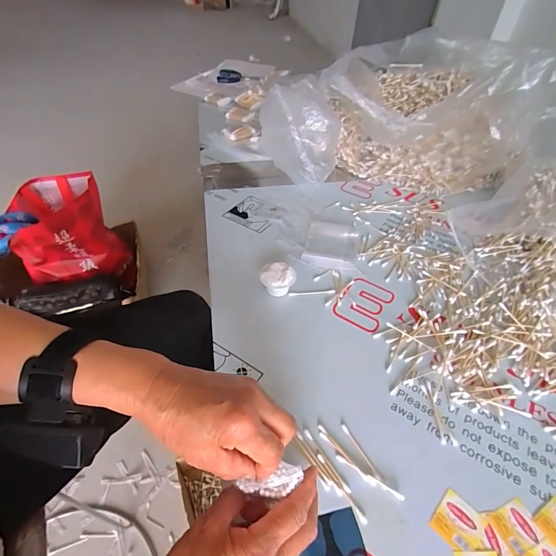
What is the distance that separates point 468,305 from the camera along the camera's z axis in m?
0.497

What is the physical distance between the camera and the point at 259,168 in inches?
31.57

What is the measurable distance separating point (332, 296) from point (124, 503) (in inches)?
24.74

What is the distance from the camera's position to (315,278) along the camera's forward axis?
1.772 ft

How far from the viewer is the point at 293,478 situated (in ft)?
0.892

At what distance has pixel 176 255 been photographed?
4.090ft

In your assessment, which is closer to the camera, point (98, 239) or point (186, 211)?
point (98, 239)

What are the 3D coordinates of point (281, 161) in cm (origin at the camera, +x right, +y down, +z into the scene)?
(0.9, -28.1, 81.4)

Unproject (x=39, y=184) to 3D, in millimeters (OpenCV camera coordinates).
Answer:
(-640, -251, 907)

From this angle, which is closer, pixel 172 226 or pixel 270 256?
pixel 270 256

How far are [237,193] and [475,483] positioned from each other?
1.971 ft

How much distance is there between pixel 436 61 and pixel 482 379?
77.8 centimetres

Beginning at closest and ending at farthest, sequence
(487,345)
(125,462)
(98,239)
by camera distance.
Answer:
(487,345) → (125,462) → (98,239)

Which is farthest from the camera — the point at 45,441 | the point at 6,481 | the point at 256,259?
the point at 256,259

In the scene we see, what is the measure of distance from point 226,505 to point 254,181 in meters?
0.613

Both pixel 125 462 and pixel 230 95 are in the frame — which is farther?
pixel 230 95

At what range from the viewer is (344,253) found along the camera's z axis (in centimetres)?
57.6

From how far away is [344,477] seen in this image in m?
0.345

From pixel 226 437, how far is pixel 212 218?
47.9 centimetres

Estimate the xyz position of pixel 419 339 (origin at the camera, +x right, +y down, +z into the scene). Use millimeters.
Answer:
(193, 83, 460)

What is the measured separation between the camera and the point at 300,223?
24.79 inches

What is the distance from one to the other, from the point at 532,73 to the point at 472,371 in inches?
17.28

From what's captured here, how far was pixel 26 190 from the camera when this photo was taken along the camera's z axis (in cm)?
88.5
